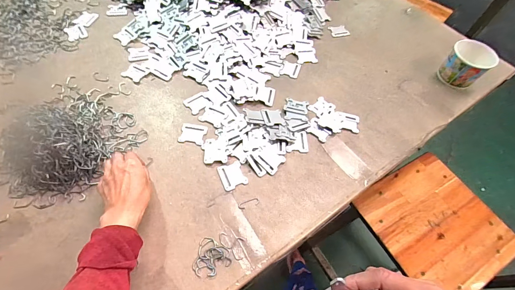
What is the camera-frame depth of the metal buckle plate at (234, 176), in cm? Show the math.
Opposite edges: (222, 165), (232, 190)
True size parallel to the image plane: about 4.9 cm
Size in the image = sqrt((232 - 222)^2 + (190 - 165)^2) = 27 px
Focal length: about 260 px
Distance = focal length * true size / size in the image = 260 * 4.9 / 27 = 47.2 cm
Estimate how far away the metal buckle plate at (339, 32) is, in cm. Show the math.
Opposite edges: (330, 34), (349, 32)
True size parallel to the image plane: about 5.2 cm
Size in the image = sqrt((349 - 330)^2 + (34 - 32)^2) = 19 px
Distance = focal length * true size / size in the image = 260 * 5.2 / 19 = 71.2 cm
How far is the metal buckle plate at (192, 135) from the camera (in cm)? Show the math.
Opposite edges: (181, 129), (206, 133)
True size parallel to the image plane: about 5.2 cm
Size in the image = sqrt((206 - 181)^2 + (133 - 129)^2) = 25 px
Distance = focal length * true size / size in the image = 260 * 5.2 / 25 = 54.1 cm
